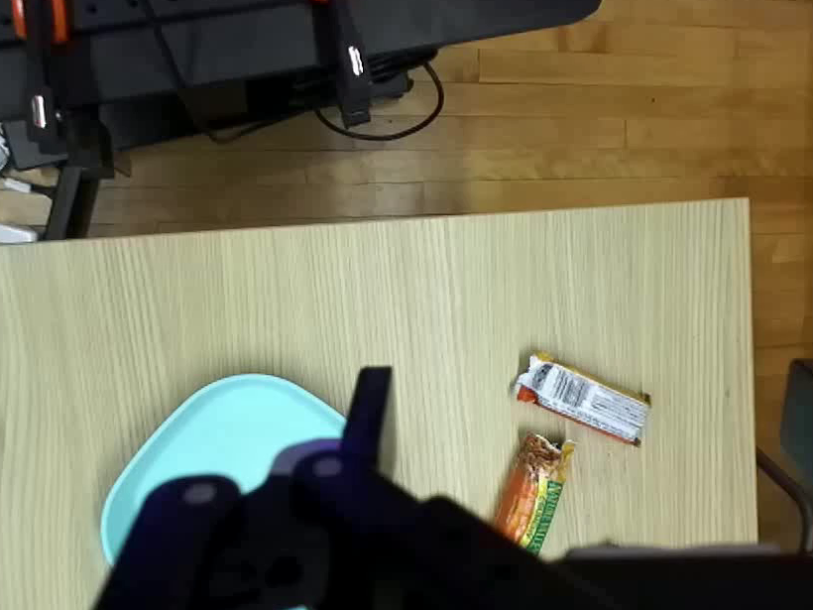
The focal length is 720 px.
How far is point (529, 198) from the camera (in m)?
1.343
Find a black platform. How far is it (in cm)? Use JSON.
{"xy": [209, 21], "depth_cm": 49.7}
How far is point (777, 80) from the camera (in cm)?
145.1
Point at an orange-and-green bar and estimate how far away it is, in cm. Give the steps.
Position in the image: (529, 498)
Edges: (505, 480), (558, 499)
Apparent size = sqrt((558 - 505)^2 + (499 - 480)^2) = 56 px
Actual size: about 4.6 cm
Depth = focal length * actual size / apparent size = 720 * 4.6 / 56 = 59.1 cm
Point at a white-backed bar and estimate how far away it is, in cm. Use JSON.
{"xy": [586, 400], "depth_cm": 59.4}
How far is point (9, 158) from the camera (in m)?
1.065
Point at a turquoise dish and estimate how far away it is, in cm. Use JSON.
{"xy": [209, 447], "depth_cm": 54.3}
